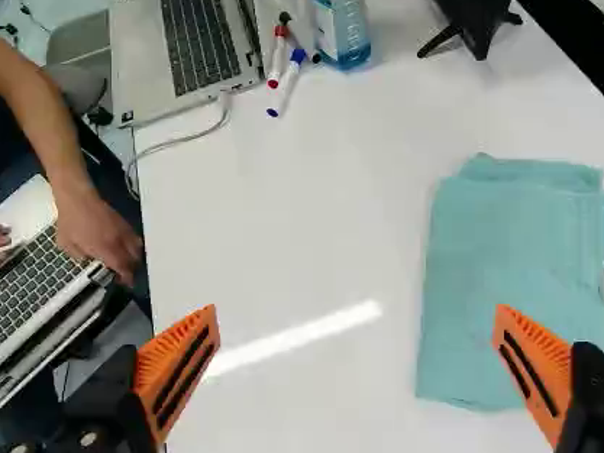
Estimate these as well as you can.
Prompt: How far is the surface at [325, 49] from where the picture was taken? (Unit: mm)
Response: 487 mm

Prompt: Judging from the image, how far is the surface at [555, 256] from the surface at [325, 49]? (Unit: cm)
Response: 39.2 cm

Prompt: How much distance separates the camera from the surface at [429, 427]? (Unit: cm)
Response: 28.9 cm

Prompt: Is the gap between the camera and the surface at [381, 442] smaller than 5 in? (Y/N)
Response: N

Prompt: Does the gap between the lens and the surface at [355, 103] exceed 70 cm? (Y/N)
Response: N

